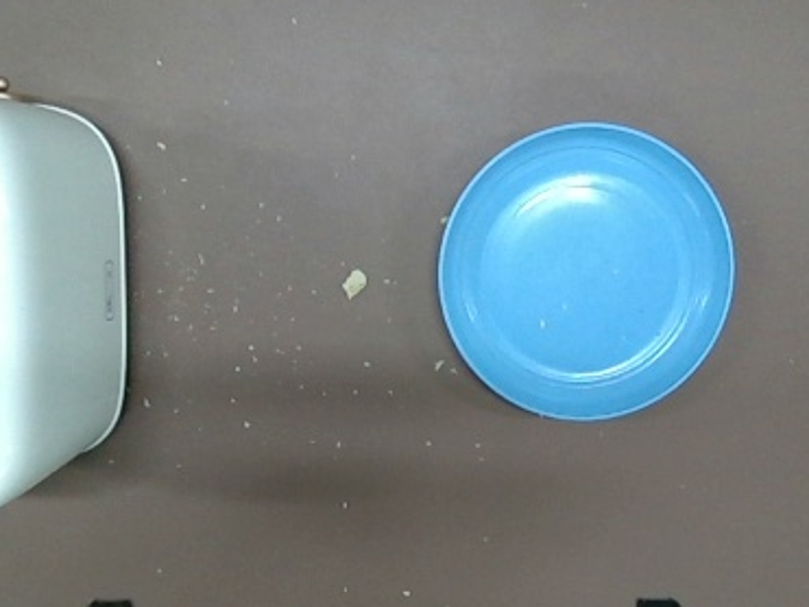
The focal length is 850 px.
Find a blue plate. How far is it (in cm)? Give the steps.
Pixel: (587, 256)
Edges: (439, 270), (733, 270)
Size in pixels = 733 − 439 = 294 px
Actual size ≈ 19.8 cm
Depth = focal length × actual size / size in pixels = 850 × 19.8 / 294 = 57.2 cm
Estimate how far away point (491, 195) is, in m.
0.56
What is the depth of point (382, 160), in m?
0.57
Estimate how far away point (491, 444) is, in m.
0.60
